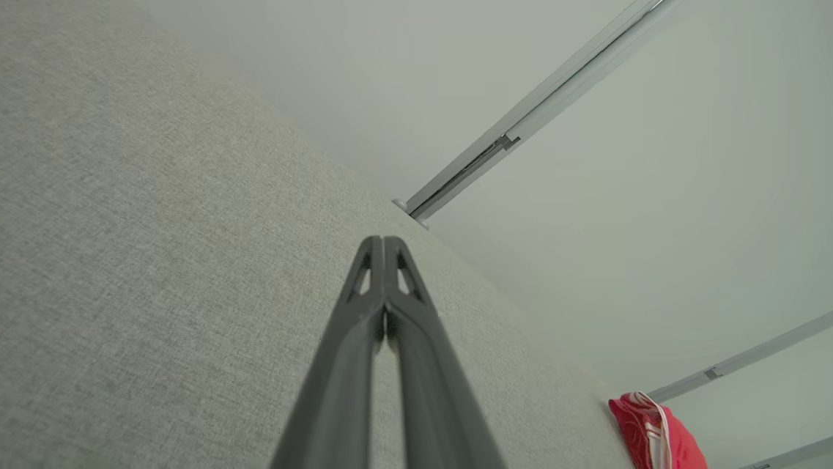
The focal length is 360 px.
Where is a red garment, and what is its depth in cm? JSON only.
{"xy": [659, 440], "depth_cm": 43.4}
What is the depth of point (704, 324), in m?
0.950
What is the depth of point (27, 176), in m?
0.156
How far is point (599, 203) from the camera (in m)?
0.772
